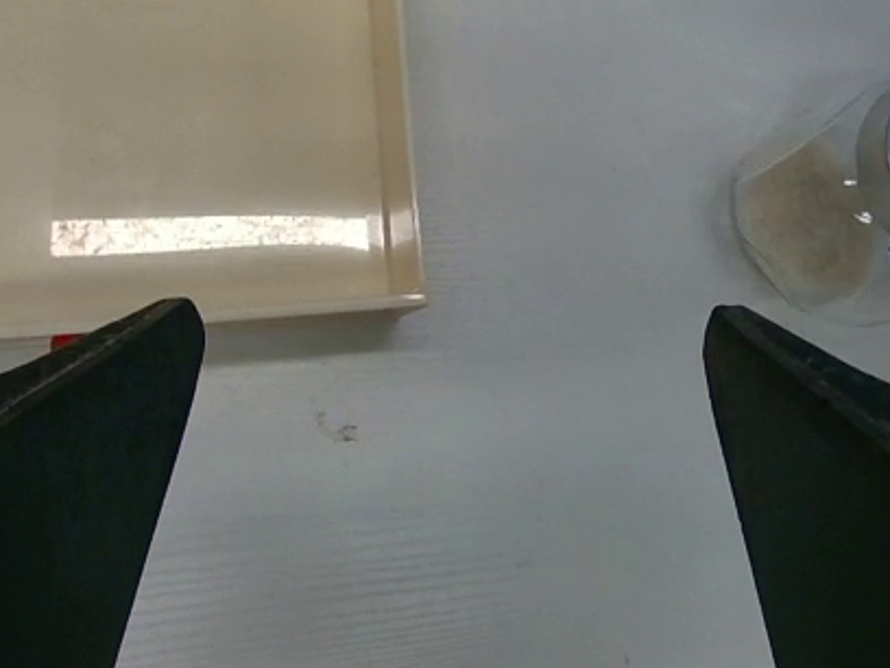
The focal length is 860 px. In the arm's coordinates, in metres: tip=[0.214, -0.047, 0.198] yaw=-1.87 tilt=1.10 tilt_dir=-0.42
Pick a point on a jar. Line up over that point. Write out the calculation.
Jar: pixel (838, 219)
Spot straight below the gripper: (357, 359)
Gap right in the image ≈ 0.168 m
Gap up in the image ≈ 0.051 m
Image right, in the arm's axes = (cos(yaw), sin(yaw)) = (cos(-1.87), sin(-1.87)) = (-0.295, -0.956)
Image up, in the arm's axes = (-sin(yaw), cos(yaw)) = (0.956, -0.295)
Move = gap right × image right + gap up × image up = 0.168 × (-0.295, -0.956) + 0.051 × (0.956, -0.295) = (-0.001, -0.176) m
Goal = tip + move = (0.214, -0.047) + (-0.001, -0.176) = (0.213, -0.223) m
Length of the move = √((-0.001)² + (-0.176)²) = 0.176 m
Lined up to begin with (within 0.02 m)? 0.176 ≥ 0.02, so no
